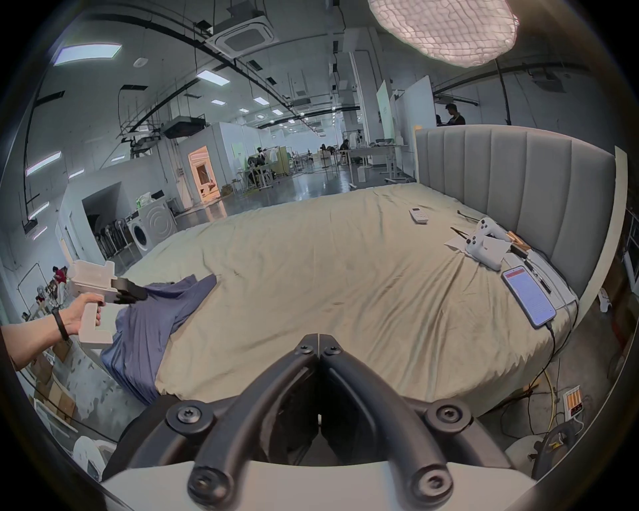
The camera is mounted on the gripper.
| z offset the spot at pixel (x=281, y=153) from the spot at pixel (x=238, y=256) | 593.6 centimeters. |
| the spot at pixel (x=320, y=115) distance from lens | 607.9 centimeters. |
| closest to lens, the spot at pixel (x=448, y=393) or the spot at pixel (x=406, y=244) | The spot at pixel (x=448, y=393). |
